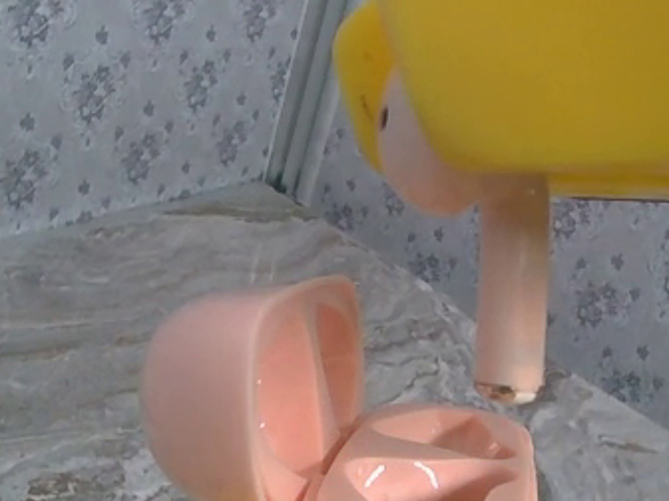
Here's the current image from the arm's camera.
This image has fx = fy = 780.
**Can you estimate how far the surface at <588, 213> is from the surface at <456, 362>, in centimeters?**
about 19.1 cm

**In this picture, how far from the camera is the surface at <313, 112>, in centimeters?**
about 83.7 cm

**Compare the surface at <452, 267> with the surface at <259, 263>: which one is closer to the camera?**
the surface at <259, 263>

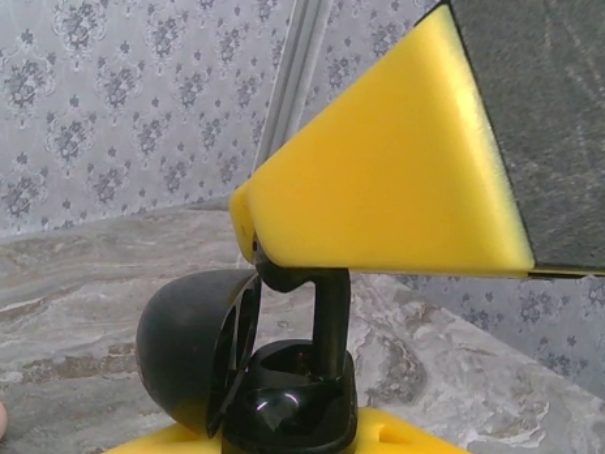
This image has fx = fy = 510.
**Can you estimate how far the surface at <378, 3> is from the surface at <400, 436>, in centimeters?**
about 77.0 cm

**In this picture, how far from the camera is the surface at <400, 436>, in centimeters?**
about 7.3 cm

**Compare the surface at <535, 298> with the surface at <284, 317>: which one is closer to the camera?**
the surface at <284, 317>

